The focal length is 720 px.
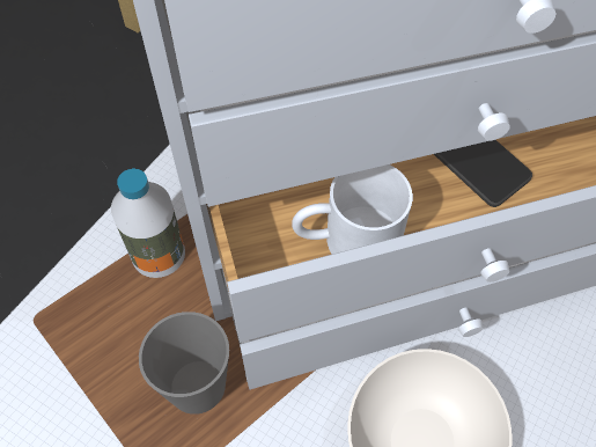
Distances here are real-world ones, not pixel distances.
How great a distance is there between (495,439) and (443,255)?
0.234m

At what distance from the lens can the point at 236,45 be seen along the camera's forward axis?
469mm

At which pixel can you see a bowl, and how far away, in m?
[429, 426], 0.794 m

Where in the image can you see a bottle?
(147, 225)

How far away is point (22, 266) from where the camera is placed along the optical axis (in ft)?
6.017

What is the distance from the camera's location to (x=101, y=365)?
32.99 inches

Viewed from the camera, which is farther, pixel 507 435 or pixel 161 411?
pixel 161 411

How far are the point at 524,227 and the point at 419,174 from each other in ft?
0.542

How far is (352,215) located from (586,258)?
0.870 ft

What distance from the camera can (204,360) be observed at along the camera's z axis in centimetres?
83.2

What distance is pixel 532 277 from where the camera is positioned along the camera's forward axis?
30.26 inches

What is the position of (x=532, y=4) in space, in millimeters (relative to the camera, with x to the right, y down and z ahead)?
(161, -151, 475)

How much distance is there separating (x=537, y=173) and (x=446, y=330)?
8.40 inches

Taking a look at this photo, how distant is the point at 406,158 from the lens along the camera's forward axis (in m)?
0.646

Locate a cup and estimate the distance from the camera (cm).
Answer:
(186,360), 82.7 cm

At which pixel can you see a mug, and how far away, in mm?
(361, 206), 768 mm

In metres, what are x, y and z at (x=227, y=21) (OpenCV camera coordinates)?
(-0.043, -0.126, 0.449)

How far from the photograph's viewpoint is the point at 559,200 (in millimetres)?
646

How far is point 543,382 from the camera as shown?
0.821 m
